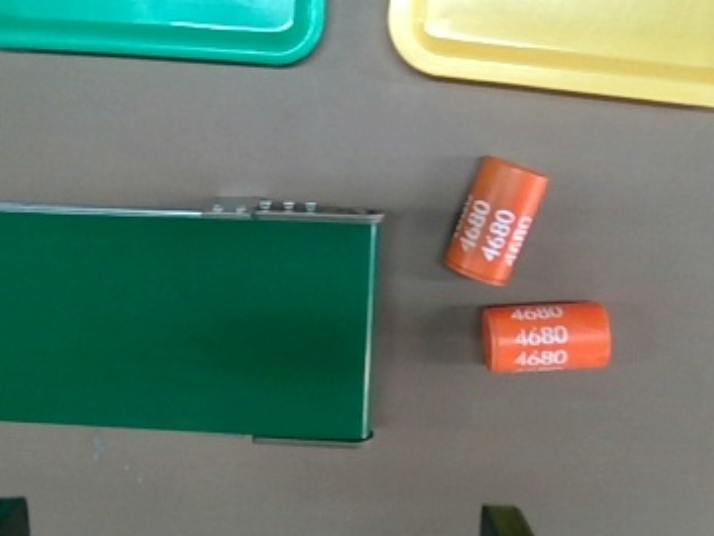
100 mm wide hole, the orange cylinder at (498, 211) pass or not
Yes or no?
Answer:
Yes
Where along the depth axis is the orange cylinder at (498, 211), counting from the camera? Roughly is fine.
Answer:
Depth: 518 mm.
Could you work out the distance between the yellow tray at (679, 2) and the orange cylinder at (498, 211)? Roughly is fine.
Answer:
About 183 mm apart.
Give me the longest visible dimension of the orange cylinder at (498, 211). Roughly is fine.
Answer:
close to 82 mm
